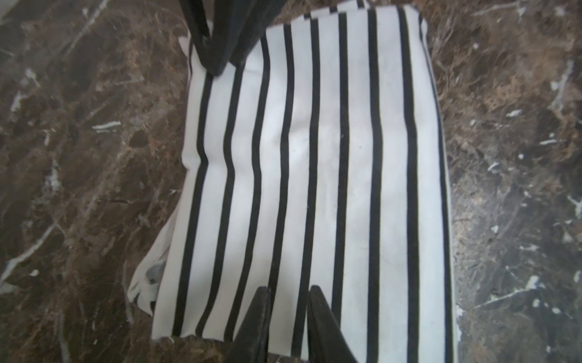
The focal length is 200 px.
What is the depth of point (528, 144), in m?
0.141
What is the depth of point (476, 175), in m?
0.140
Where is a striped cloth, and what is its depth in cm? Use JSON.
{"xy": [314, 199], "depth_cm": 12.3}
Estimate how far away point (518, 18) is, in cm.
16.0
